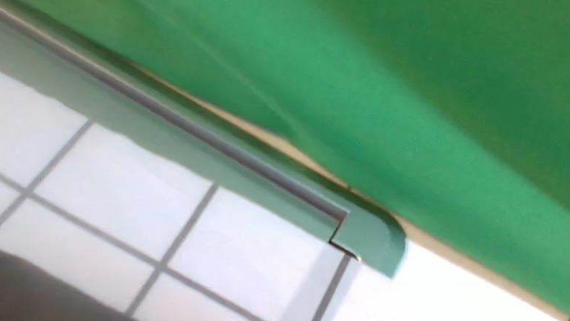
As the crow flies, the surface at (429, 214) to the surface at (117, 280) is nine centimetres.
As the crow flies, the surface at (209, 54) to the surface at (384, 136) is six centimetres.
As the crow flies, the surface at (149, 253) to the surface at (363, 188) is seven centimetres.
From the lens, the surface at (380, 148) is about twenty centimetres away.
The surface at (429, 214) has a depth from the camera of twenty centimetres.
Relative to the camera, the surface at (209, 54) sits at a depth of twenty-one centimetres.
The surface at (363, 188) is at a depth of twenty-one centimetres.
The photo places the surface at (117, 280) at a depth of eighteen centimetres.
